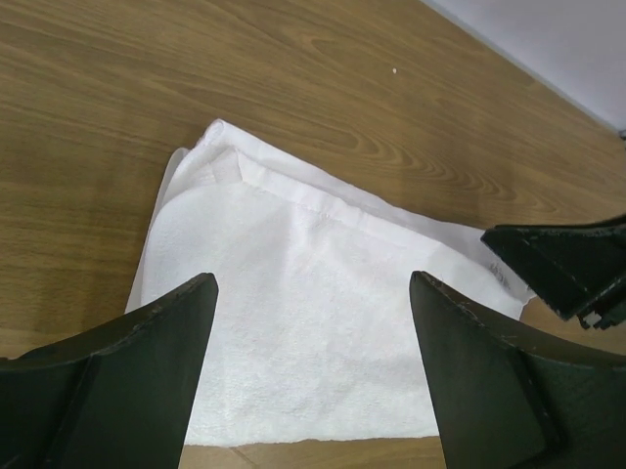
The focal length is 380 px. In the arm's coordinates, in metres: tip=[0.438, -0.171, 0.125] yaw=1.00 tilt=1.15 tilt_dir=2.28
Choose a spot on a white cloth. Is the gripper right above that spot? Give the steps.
White cloth: pixel (314, 349)
Going straight down, the gripper lands at: (228, 288)
Offset right in the picture ≈ 0.063 m
Offset up in the picture ≈ -0.040 m
Picture right, in the arm's axes = (cos(yaw), sin(yaw)) = (cos(1.00), sin(1.00)) = (0.540, 0.841)
Picture up, in the arm's axes = (-sin(yaw), cos(yaw)) = (-0.841, 0.540)
Move = offset right · picture right + offset up · picture up = 0.063 · (0.540, 0.841) + (-0.040) · (-0.841, 0.540) = (0.068, 0.031) m
Goal = tip + move = (0.438, -0.171) + (0.068, 0.031) = (0.506, -0.140) m
Distance to move = √(0.068² + 0.031²) = 0.075 m
Lined up (within 0.02 m)? 0.075 ≥ 0.02, so no
